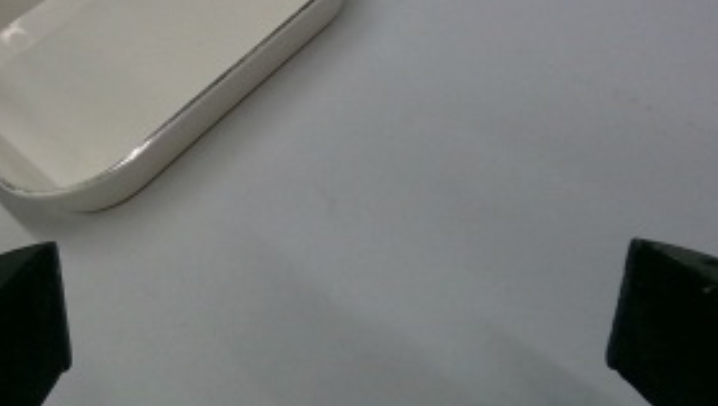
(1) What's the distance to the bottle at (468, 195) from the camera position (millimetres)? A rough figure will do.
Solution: I don't see any bottle in this image.
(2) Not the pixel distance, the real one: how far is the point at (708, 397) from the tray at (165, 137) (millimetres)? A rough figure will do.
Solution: 137 millimetres.
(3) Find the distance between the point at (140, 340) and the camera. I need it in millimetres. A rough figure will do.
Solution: 138 millimetres.
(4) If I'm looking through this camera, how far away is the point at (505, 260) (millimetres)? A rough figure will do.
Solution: 141 millimetres.
